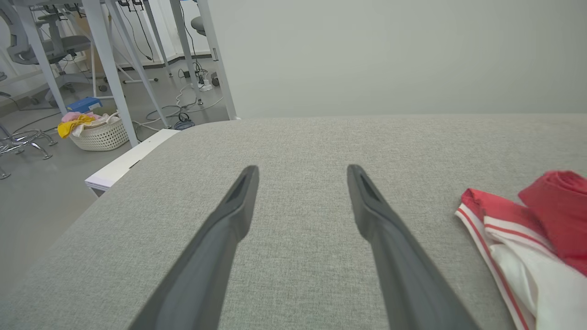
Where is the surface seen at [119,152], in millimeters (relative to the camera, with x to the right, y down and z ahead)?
(-926, -22, 1159)

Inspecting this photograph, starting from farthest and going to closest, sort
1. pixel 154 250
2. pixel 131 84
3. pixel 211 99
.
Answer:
pixel 131 84 → pixel 211 99 → pixel 154 250

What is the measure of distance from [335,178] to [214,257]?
0.220 metres

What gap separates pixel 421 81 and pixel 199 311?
687 millimetres

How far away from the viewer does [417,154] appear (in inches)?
11.53

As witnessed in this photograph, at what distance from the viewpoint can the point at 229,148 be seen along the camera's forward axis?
0.361 m

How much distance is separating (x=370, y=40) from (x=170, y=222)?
22.70 inches

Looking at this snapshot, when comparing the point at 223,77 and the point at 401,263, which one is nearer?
the point at 401,263

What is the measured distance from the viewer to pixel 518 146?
0.287m

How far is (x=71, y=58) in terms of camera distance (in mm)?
2310

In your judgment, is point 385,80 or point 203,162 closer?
point 203,162

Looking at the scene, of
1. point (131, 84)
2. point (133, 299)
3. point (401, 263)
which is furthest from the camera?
point (131, 84)

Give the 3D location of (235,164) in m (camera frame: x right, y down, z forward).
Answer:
(-0.084, 0.010, 0.321)

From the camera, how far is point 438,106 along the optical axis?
0.617 m

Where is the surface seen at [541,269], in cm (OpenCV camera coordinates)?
(17.3, 7.9, 14.6)

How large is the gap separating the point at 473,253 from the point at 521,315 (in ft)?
0.162

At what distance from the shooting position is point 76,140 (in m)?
1.141

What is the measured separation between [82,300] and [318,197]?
0.242 meters

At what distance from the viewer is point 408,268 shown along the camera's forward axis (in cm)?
6.1

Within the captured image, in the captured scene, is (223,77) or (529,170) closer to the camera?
(529,170)

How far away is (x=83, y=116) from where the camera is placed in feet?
3.862

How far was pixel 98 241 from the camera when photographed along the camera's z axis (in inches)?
9.52

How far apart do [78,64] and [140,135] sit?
2022 mm
